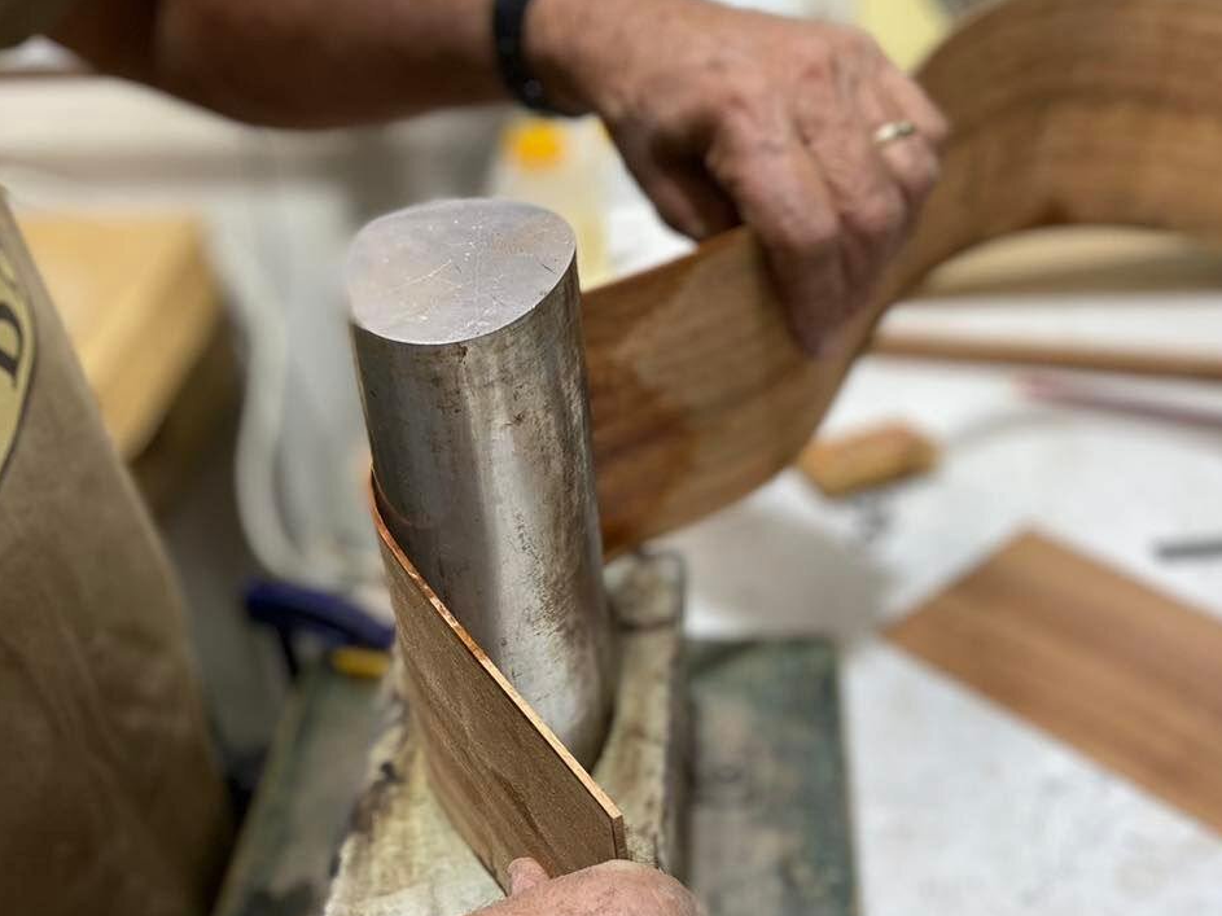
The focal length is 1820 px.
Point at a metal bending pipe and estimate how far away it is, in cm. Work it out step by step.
Position in the image: (489, 437)
Endpoints: (432, 206), (583, 762)
Span in the image = sqrt((583 - 432)^2 + (762 - 206)^2) = 576 px
Physical span ≈ 15.4 cm
Distance from the camera = focal length * physical span / span in the image = 1820 * 15.4 / 576 = 48.7 cm
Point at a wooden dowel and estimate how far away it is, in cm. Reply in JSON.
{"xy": [1078, 356], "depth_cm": 97.8}
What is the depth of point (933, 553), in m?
0.86
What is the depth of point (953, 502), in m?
0.89
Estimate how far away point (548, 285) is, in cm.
46.9
